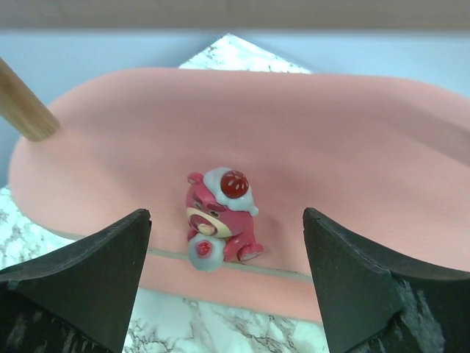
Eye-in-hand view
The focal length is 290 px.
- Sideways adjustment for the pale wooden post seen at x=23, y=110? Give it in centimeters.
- 16.2cm to the left
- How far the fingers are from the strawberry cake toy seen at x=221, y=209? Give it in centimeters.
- 1.3cm
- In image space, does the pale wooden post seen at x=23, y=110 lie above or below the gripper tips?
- above
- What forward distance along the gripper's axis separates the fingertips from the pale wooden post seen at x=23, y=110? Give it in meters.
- 0.107m
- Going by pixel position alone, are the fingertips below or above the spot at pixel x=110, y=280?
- above
